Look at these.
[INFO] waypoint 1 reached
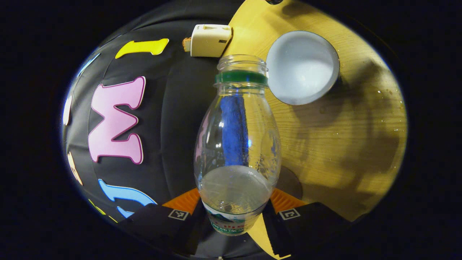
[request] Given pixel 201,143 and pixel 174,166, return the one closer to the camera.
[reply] pixel 201,143
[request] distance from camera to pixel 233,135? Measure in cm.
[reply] 6.3 cm
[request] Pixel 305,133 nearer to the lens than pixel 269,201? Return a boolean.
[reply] false
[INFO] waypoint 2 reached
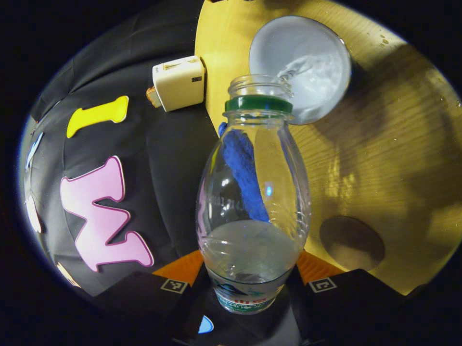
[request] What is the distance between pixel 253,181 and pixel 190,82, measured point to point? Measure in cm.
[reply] 45.9 cm
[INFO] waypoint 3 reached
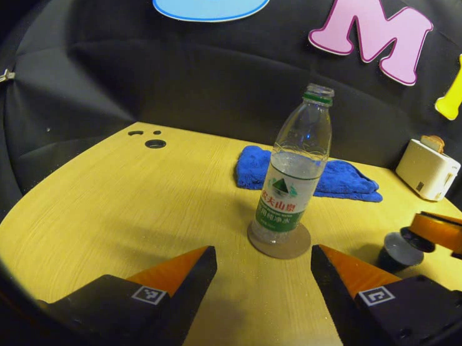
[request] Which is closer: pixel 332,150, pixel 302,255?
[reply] pixel 302,255
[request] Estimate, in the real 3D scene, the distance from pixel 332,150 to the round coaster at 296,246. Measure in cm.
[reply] 39.0 cm
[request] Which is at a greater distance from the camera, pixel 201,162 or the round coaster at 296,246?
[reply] pixel 201,162
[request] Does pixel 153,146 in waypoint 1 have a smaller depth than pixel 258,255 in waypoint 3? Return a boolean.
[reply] false
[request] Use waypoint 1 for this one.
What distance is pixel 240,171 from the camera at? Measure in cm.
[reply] 6.5 cm
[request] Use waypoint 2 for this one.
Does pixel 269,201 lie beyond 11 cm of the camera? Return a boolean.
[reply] false
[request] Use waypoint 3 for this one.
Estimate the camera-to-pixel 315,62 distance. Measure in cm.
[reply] 36.2 cm
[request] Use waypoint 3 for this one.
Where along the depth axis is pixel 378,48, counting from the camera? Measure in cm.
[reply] 29.4 cm
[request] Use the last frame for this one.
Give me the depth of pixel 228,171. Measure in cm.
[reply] 43.6 cm
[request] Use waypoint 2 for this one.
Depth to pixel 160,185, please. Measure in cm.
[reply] 36.5 cm
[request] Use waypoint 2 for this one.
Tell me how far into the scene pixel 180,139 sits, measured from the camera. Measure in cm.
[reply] 41.5 cm
